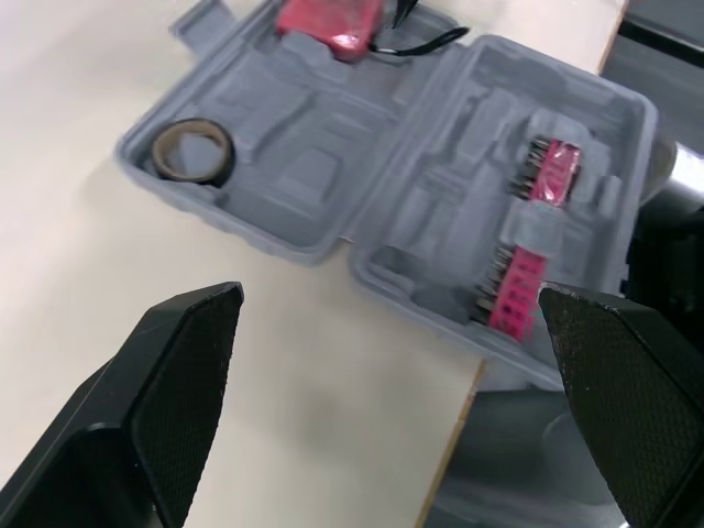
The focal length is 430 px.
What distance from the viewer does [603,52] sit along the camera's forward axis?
31.2cm

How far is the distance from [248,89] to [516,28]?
0.678ft

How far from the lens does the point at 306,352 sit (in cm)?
19.1

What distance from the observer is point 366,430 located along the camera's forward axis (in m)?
0.179

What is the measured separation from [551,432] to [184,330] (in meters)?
0.262

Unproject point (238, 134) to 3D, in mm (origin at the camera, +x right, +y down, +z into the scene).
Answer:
(-63, -70, 233)

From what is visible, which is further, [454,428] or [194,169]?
[194,169]

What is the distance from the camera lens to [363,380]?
188 mm

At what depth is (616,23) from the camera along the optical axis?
1.086 feet

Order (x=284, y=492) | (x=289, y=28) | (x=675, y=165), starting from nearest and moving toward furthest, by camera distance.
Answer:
1. (x=284, y=492)
2. (x=289, y=28)
3. (x=675, y=165)

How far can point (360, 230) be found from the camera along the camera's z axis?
203 millimetres

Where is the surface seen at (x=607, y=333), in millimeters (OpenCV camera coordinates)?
(46, 13, 77)

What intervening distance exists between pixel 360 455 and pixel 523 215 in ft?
0.459

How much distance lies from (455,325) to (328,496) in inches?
3.37

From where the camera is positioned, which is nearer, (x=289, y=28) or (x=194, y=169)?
(x=194, y=169)

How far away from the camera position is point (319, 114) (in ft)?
0.824

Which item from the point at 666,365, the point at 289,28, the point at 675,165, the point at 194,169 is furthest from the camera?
the point at 675,165

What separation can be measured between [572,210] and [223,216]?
0.179 m

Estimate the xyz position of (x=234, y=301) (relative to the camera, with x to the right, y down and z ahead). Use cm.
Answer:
(-2.6, 0.9, 9.6)

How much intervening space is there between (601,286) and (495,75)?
15.1 centimetres

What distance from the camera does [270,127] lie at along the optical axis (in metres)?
0.237

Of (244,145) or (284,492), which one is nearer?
(284,492)

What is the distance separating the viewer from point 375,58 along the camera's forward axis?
276 millimetres
